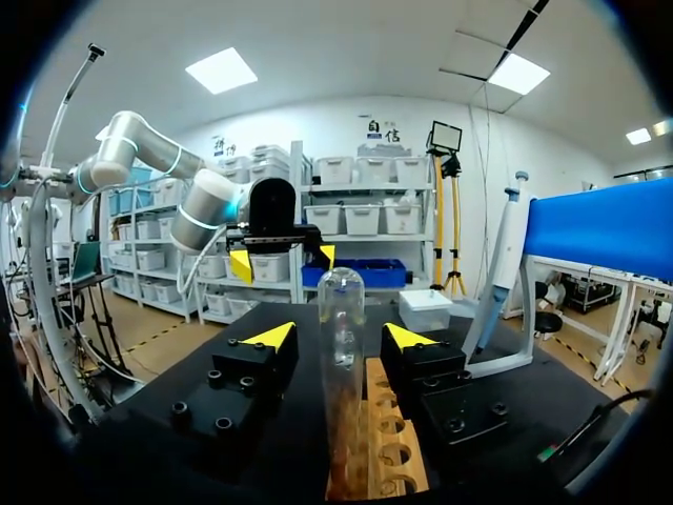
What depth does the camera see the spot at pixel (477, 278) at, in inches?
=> 85.0 in
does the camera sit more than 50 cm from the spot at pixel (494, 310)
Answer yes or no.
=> no
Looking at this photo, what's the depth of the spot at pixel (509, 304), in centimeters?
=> 201.7 cm
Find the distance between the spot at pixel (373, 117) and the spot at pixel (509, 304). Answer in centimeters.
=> 272.2 cm
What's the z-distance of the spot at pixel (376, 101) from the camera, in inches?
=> 86.5 in
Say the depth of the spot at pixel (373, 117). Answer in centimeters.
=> 221.5 cm
